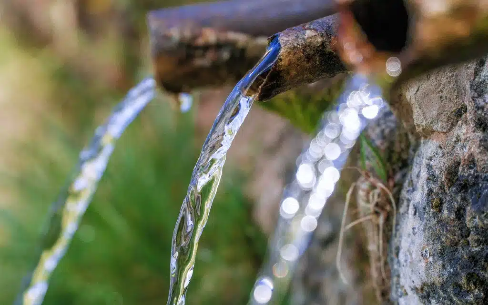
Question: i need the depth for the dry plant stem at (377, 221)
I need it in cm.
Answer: roughly 32.5 cm

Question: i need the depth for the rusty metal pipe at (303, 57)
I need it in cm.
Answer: roughly 27.4 cm

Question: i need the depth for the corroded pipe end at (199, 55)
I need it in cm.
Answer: roughly 43.0 cm

